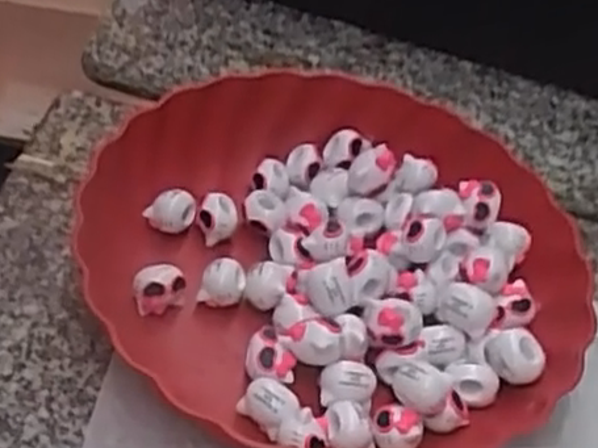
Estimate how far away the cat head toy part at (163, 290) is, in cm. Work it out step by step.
Opposite edges: (133, 286), (186, 286)
Actual size ~ 2.7 cm
Apparent size = 186 - 133 = 53 px
Focal length ~ 890 px
Depth = focal length * actual size / apparent size = 890 * 2.7 / 53 = 45.3 cm
